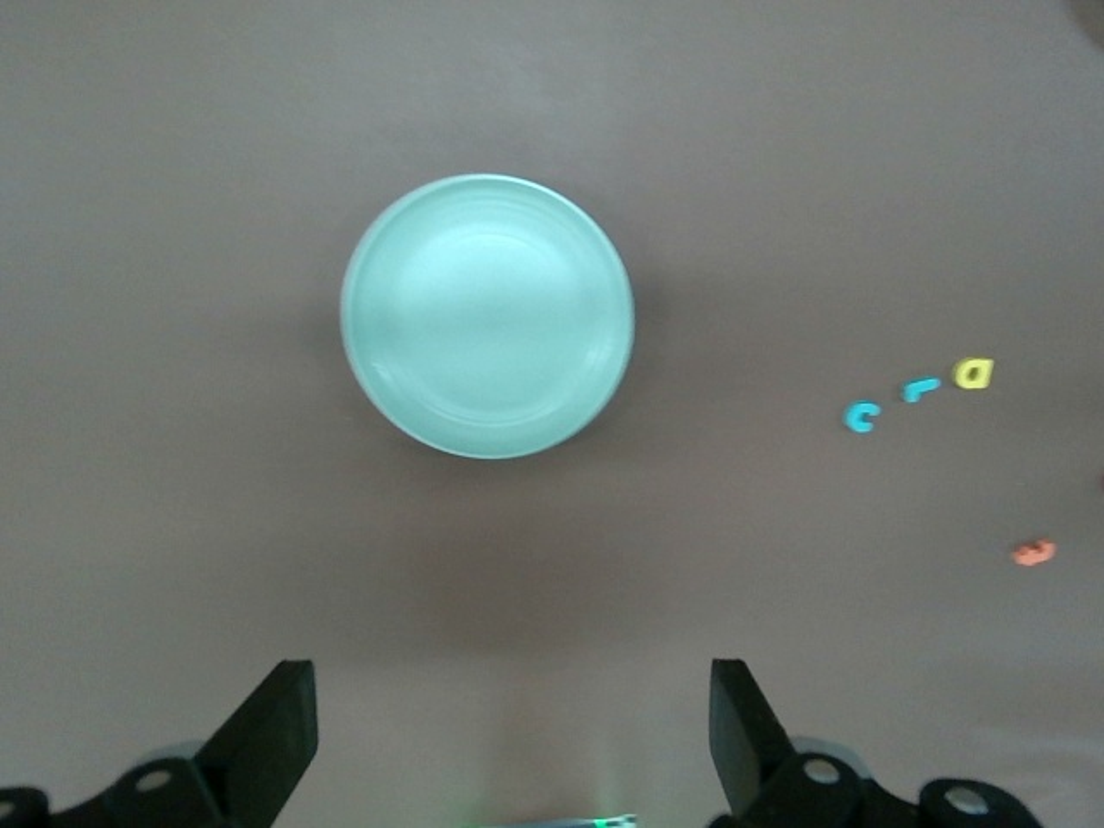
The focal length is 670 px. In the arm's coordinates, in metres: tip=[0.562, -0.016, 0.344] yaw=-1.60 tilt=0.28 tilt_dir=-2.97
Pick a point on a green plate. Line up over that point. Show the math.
Green plate: pixel (487, 316)
Going straight down, the gripper lands at: (514, 338)
Offset right in the image: about -0.018 m
Offset up in the image: about 0.016 m
Image right, in the arm's axes = (cos(yaw), sin(yaw)) = (cos(-1.60), sin(-1.60)) = (-0.029, -1.000)
Image up, in the arm's axes = (-sin(yaw), cos(yaw)) = (1.000, -0.029)
Move = offset right * image right + offset up * image up = -0.018 * (-0.029, -1.000) + 0.016 * (1.000, -0.029) = (0.017, 0.018) m
Target = tip + move = (0.562, -0.016) + (0.017, 0.018) = (0.579, 0.002) m
Distance to move = sqrt(0.017^2 + 0.018^2) = 0.025 m
Lined up to begin with (within 0.02 m)? 0.025 >= 0.02, so no
